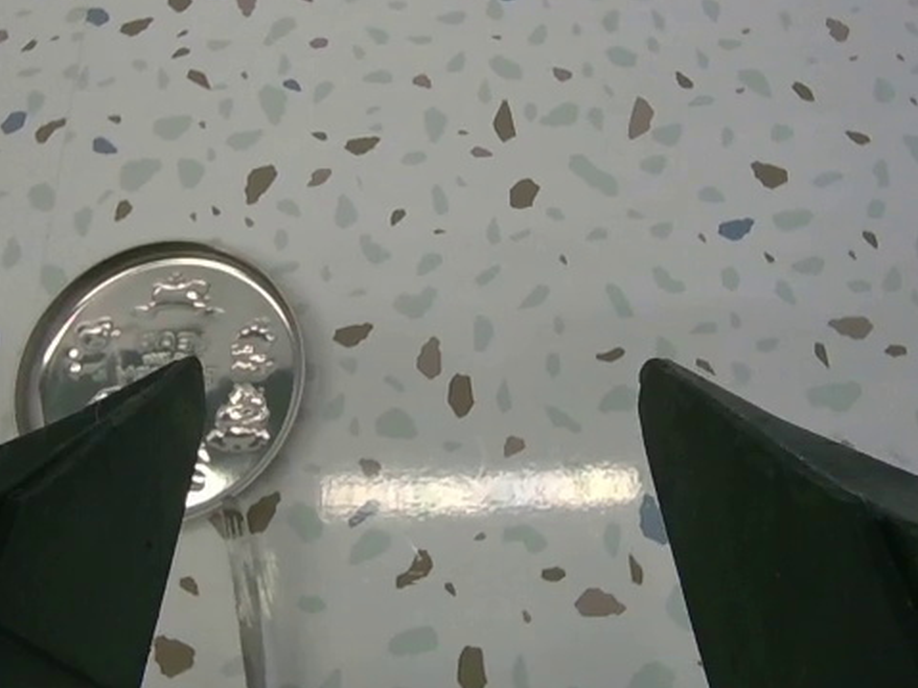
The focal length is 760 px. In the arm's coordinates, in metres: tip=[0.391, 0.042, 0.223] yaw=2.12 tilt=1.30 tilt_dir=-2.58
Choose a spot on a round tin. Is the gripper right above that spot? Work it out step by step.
Round tin: pixel (154, 305)
Going straight down, the gripper lands at: (445, 517)
Gap right in the picture ≈ -0.144 m
Gap up in the picture ≈ 0.101 m
Picture right, in the arm's axes = (cos(yaw), sin(yaw)) = (cos(2.12), sin(2.12)) = (-0.522, 0.853)
Picture up, in the arm's axes = (-sin(yaw), cos(yaw)) = (-0.853, -0.522)
Move = gap right * picture right + gap up * picture up = -0.144 * (-0.522, 0.853) + 0.101 * (-0.853, -0.522) = (-0.011, -0.176) m
New position = tip + move = (0.391, 0.042) + (-0.011, -0.176) = (0.380, -0.134) m
Length of the move = sqrt((-0.011)^2 + (-0.176)^2) = 0.176 m
Lined up (within 0.02 m)? 0.176 >= 0.02, so no
